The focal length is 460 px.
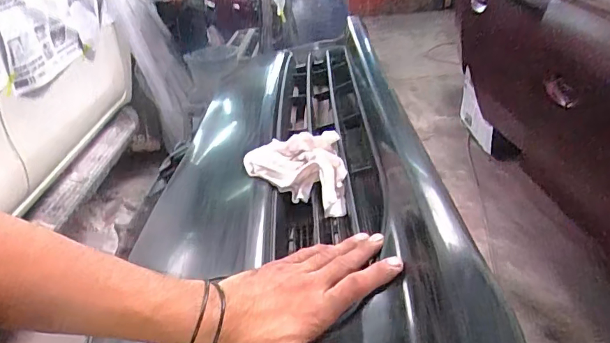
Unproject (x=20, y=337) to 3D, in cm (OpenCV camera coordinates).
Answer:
(-91.5, 53.3, 149.4)

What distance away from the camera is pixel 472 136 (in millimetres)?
2097

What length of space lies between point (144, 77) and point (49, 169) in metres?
0.685

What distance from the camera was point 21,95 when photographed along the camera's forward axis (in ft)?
4.589

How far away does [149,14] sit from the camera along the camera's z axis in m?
2.051

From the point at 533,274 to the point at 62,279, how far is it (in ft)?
5.163

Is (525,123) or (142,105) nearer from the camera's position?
(525,123)

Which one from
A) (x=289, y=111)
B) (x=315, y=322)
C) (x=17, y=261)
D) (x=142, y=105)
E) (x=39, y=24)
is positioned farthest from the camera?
(x=142, y=105)

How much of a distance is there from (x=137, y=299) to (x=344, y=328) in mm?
171

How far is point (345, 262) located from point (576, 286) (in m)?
1.356

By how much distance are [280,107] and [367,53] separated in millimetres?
273

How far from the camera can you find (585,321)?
140.3 centimetres

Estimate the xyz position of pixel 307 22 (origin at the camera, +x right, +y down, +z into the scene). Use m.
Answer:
(0.012, -0.757, 2.360)

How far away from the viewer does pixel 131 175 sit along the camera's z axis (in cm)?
233.4

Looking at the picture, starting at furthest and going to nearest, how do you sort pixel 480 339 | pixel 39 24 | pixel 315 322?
1. pixel 39 24
2. pixel 315 322
3. pixel 480 339

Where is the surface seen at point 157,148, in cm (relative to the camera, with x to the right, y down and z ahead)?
(-72.7, -11.5, 228.8)

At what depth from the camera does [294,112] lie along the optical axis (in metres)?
0.989

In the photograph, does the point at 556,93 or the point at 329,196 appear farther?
the point at 556,93

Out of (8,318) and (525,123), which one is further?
(525,123)

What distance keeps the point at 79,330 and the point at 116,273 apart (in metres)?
0.046

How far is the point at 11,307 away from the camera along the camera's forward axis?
31.0 centimetres

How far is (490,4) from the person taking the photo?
1.461 m

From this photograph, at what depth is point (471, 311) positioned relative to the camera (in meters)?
0.352
